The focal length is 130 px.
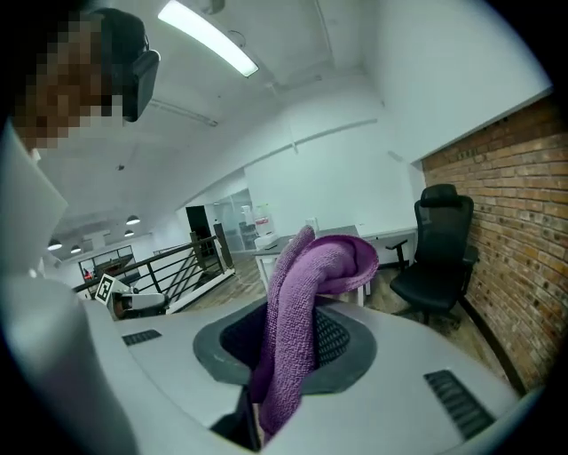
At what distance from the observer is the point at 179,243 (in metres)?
3.894

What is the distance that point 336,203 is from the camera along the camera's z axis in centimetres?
178.2

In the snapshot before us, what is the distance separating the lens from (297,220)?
2054 mm

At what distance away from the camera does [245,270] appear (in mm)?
3090

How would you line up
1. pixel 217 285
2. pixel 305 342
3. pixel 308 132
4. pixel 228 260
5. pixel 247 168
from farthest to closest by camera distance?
pixel 228 260, pixel 217 285, pixel 247 168, pixel 308 132, pixel 305 342

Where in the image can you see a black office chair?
(434,257)

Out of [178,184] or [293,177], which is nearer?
[293,177]

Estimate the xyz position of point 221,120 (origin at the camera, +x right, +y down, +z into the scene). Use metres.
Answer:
(-1.371, -2.310, 2.244)

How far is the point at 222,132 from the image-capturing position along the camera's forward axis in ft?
7.617

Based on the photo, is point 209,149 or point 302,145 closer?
point 302,145

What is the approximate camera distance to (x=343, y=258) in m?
0.094

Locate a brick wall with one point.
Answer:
[524, 231]

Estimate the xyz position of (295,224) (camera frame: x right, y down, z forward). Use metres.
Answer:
(0.142, -0.071, 2.078)

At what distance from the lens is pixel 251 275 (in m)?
2.756

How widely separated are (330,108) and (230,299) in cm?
330.9

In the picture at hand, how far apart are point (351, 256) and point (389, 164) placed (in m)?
1.997

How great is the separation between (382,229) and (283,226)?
140.7cm

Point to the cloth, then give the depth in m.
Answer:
(302,310), 0.073 m

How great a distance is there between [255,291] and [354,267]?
2301 millimetres

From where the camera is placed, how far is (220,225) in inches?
117.12
